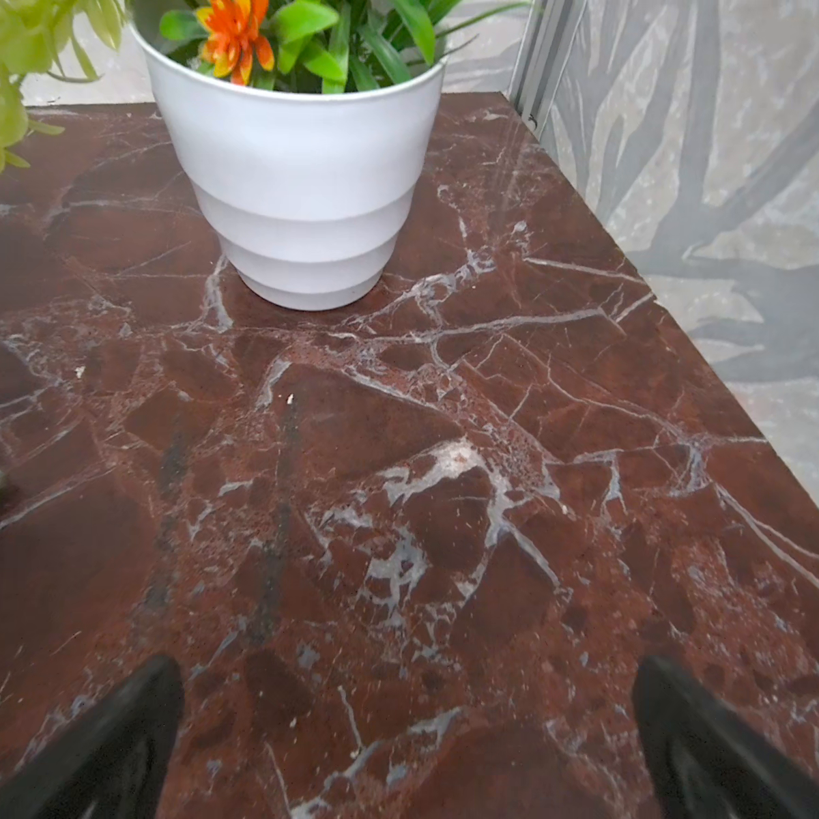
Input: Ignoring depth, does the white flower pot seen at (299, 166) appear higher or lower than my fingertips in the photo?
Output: higher
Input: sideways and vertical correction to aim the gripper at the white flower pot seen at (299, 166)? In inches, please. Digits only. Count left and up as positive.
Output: [1.7, 3.5]
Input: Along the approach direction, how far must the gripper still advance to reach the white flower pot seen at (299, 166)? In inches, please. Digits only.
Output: 5.3
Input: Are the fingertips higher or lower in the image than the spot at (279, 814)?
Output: higher
